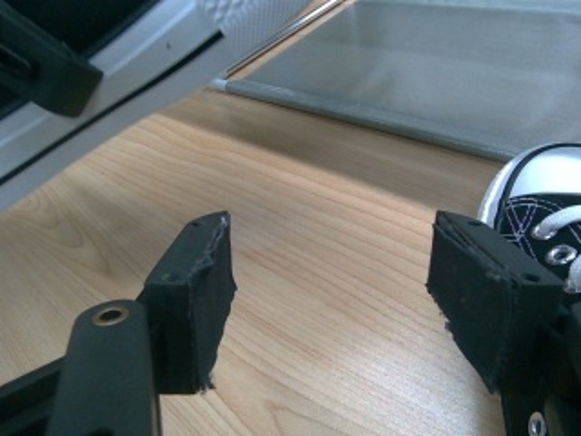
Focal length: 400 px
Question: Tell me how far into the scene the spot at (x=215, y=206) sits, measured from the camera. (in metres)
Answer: 0.279

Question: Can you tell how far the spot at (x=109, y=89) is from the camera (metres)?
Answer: 0.194

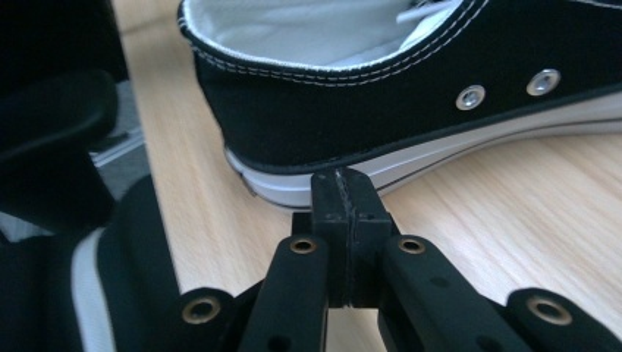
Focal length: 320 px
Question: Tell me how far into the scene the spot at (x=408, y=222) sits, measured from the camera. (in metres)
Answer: 0.125

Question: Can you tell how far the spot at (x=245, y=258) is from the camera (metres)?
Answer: 0.132

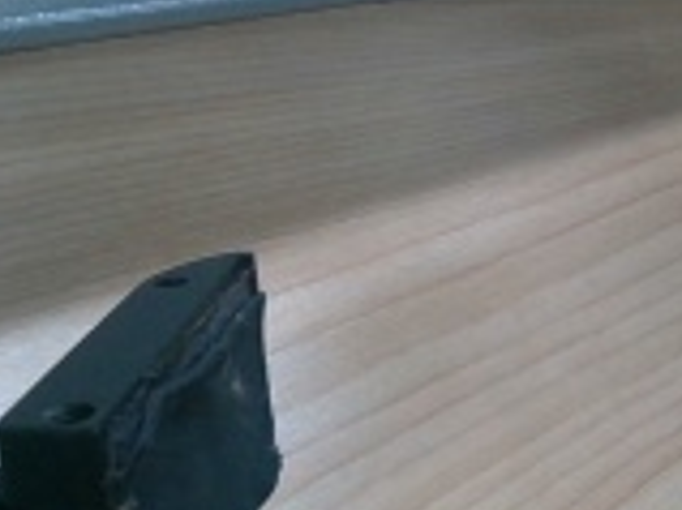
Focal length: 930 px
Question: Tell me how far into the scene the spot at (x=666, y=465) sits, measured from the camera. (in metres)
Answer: 0.208

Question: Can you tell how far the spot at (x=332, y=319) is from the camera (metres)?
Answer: 0.198

